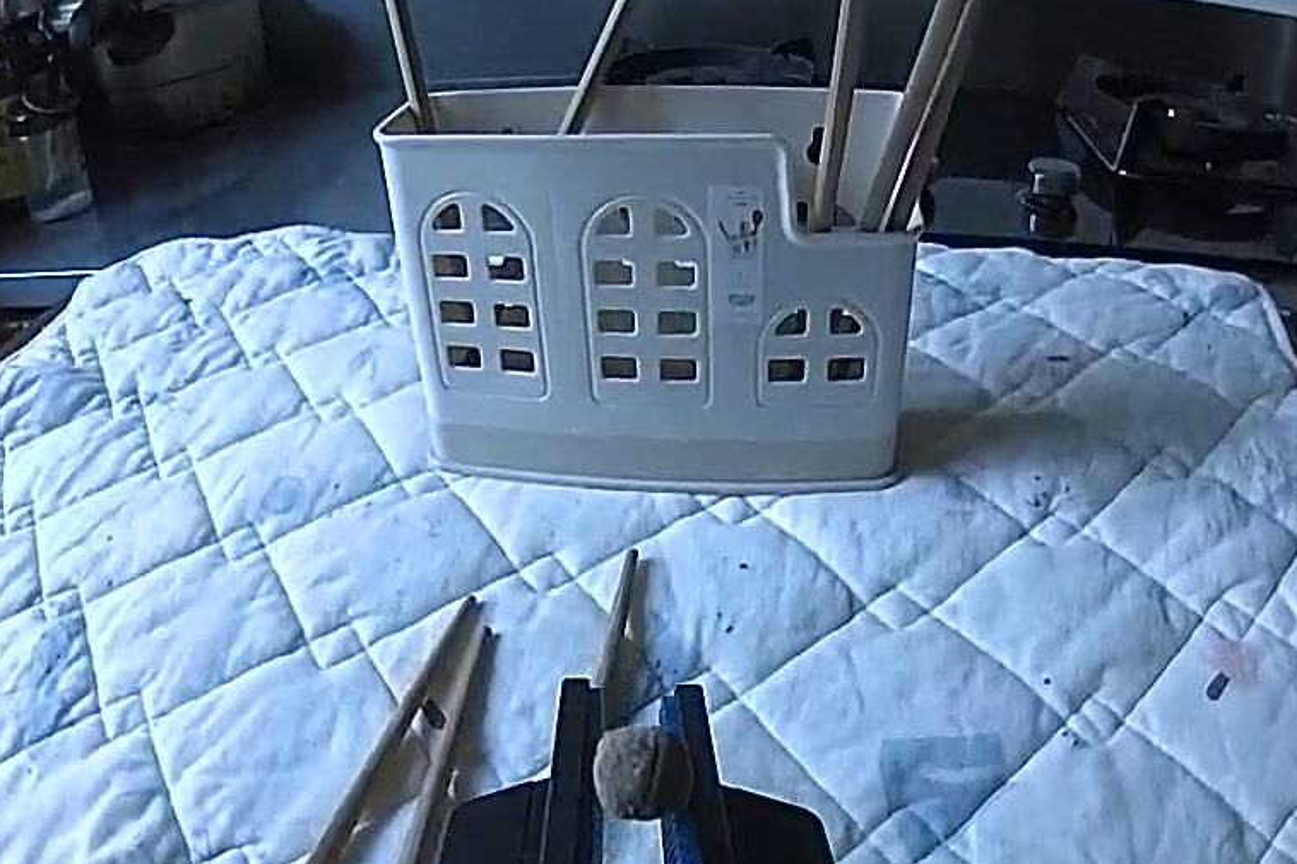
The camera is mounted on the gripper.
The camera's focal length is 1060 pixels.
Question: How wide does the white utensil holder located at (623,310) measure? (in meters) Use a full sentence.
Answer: The true width of the white utensil holder located at (623,310) is 0.186 m.

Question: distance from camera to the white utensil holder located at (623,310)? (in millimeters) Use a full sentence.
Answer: The range from the camera to the white utensil holder located at (623,310) is 378 mm.

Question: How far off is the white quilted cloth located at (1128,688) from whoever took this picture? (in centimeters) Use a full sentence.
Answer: The white quilted cloth located at (1128,688) appears at a camera distance of 30.6 cm.

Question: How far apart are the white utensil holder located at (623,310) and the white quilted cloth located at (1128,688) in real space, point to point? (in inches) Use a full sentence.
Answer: Measured in 3D, the distance from the white utensil holder located at (623,310) to the white quilted cloth located at (1128,688) is 8.6 in.

